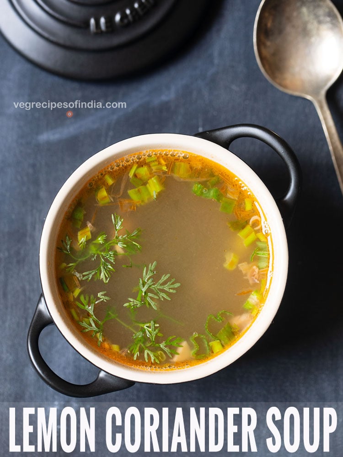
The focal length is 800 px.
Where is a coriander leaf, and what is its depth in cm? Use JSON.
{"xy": [152, 289], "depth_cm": 33.5}
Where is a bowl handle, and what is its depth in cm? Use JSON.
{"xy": [52, 377], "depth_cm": 32.7}
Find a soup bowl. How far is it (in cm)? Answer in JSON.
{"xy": [71, 189], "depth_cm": 32.7}
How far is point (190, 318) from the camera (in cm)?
33.6
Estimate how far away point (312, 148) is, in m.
0.368
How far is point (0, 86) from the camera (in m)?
0.372
